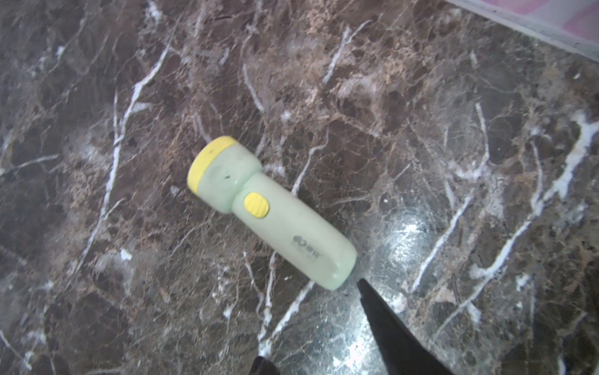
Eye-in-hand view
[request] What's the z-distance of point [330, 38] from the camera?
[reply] Around 17.6 centimeters
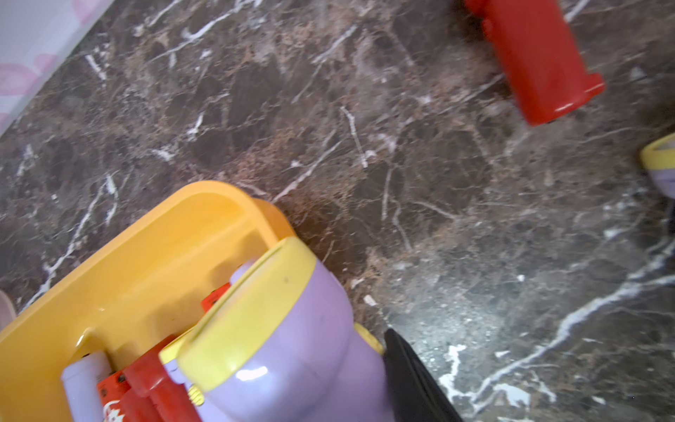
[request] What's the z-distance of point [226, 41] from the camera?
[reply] Around 23.0 centimeters
